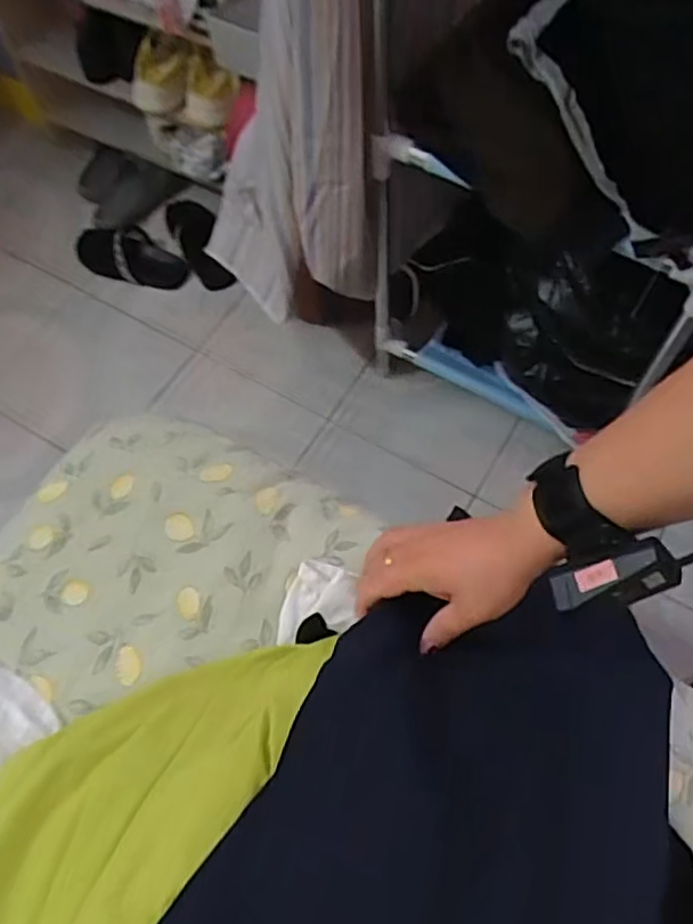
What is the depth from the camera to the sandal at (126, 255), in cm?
128.0
